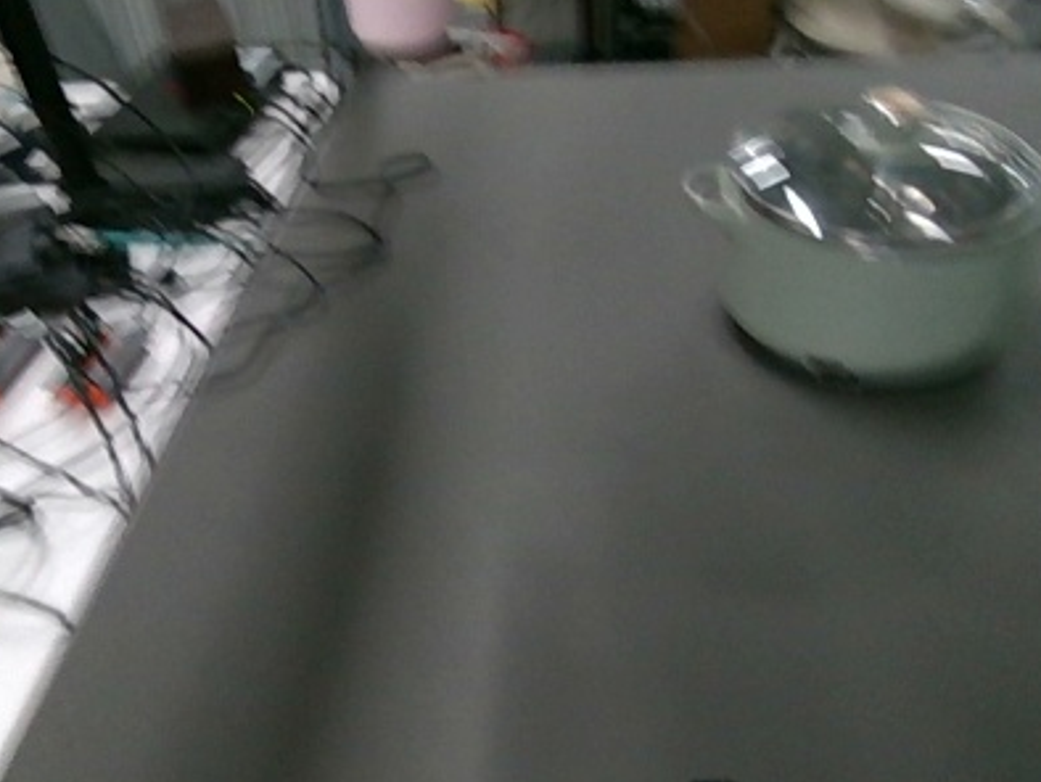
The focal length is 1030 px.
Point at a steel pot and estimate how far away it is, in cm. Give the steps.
Pixel: (883, 215)
Endpoints: (736, 146), (1017, 320)
Size in pixels = √((1017 − 736)² + (320 − 146)²) = 331 px
True size ≈ 26.3 cm
Depth = focal length × true size / size in pixels = 1030 × 26.3 / 331 = 81.8 cm
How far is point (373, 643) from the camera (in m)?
0.70
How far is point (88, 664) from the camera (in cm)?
70.6
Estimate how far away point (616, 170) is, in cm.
113.9
